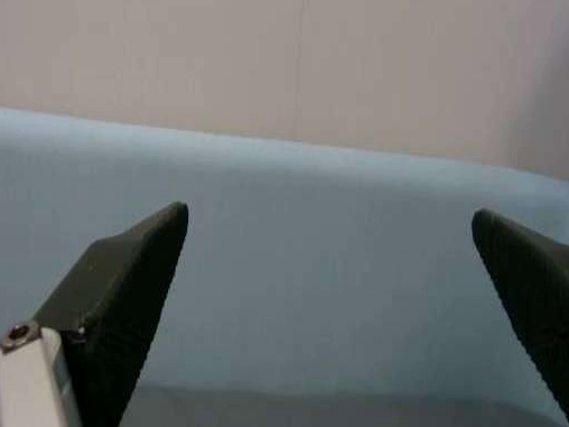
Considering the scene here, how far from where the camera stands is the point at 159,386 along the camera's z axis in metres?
0.404

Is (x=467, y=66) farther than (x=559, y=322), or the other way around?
(x=467, y=66)

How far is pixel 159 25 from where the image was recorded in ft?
1.399

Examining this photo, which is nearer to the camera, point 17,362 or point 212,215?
point 17,362

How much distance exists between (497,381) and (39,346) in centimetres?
47.8

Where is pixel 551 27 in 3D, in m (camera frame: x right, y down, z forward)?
(0.340, -0.177, 0.444)

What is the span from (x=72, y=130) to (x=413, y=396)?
42.7cm

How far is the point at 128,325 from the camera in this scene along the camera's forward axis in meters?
0.089

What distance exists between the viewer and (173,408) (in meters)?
0.393

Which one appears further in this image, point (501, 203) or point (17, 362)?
point (501, 203)

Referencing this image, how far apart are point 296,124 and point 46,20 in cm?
29.9

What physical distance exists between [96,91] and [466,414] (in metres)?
0.525

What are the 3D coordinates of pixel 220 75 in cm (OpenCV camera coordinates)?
(-7.7, -12.4, 43.9)

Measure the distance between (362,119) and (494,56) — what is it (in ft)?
0.586

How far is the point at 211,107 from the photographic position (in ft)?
1.462

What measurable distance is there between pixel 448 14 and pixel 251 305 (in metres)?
0.352

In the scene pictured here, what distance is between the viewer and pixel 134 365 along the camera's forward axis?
93mm

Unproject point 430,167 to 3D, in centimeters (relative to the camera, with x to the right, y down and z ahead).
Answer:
(15.7, -3.7, 38.1)

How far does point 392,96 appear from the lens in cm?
45.2

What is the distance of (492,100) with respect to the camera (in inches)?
18.04

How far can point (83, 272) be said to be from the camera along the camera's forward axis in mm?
90
